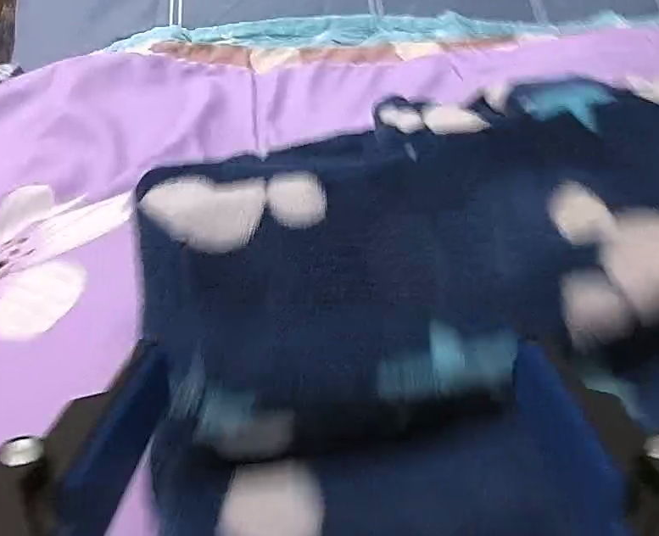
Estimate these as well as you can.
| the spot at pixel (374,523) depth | 15 cm |
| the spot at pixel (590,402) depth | 9 cm |
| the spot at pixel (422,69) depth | 61 cm |
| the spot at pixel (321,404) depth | 17 cm |
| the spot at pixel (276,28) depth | 70 cm |
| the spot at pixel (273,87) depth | 59 cm |
